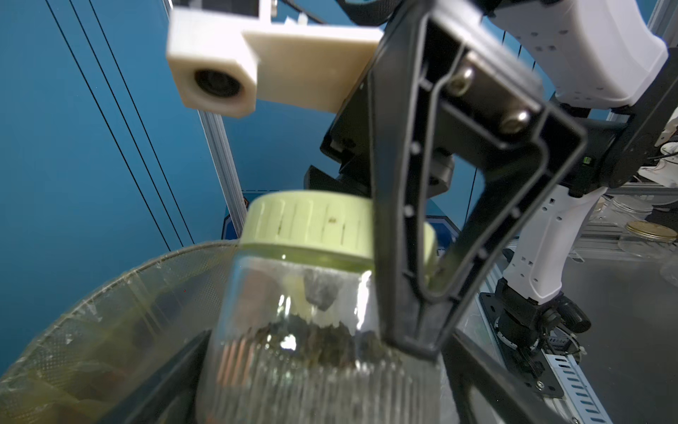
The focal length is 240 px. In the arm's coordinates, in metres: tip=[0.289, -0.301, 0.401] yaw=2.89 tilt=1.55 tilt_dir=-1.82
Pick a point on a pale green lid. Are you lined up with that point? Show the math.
Pale green lid: pixel (311, 224)
Where the gripper would land if lowered straight down: (332, 342)
Offset right in the picture ~ -0.001 m
Offset up in the picture ~ -0.003 m
Picture right, in the arm's axes = (cos(yaw), sin(yaw)) = (cos(2.89), sin(2.89)) = (-0.969, 0.249)
Picture up, in the arm's axes = (-sin(yaw), cos(yaw)) = (-0.249, -0.969)
Move = offset right * picture right + offset up * picture up = -0.001 * (-0.969, 0.249) + (-0.003) * (-0.249, -0.969) = (0.002, 0.003) m
Goal = tip + move = (0.289, -0.301) + (0.002, 0.003) = (0.291, -0.298) m
Length of the move = sqrt(0.002**2 + 0.003**2) = 0.004 m
Lined up (within 0.02 m)? 0.004 < 0.02, so yes
